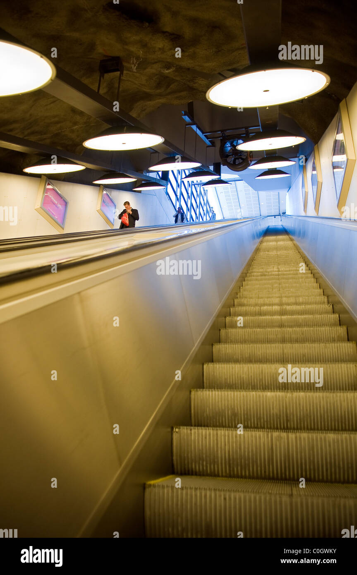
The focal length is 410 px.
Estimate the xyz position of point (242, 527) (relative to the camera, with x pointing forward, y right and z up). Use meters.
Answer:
(1.86, 0.29, -1.09)

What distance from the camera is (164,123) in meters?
16.7

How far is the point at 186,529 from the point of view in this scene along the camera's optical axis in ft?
6.28

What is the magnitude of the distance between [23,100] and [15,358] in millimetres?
11112

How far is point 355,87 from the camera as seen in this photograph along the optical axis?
29.0ft

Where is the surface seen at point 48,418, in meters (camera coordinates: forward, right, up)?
(1.34, -0.43, -0.43)

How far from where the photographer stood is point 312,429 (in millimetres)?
2654

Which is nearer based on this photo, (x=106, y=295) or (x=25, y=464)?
(x=25, y=464)

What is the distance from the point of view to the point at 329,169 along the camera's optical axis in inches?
486

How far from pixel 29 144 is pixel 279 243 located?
7.90 m

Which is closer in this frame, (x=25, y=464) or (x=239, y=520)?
(x=25, y=464)

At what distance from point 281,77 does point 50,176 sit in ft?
37.2

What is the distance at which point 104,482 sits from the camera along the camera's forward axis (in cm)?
158

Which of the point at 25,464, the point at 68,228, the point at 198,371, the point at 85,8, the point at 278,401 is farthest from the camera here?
the point at 68,228

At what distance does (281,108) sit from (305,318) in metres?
11.5

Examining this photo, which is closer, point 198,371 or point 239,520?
point 239,520

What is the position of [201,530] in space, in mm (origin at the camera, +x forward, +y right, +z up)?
(1889, 107, -1121)

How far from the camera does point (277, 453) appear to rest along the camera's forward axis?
229 centimetres

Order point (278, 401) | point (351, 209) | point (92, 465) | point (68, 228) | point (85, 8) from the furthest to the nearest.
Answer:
1. point (68, 228)
2. point (351, 209)
3. point (85, 8)
4. point (278, 401)
5. point (92, 465)

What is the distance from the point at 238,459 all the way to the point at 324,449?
0.48 meters

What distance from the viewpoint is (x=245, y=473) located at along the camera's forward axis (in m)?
2.29

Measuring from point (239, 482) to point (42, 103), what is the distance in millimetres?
11496

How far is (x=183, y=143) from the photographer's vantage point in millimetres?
18031
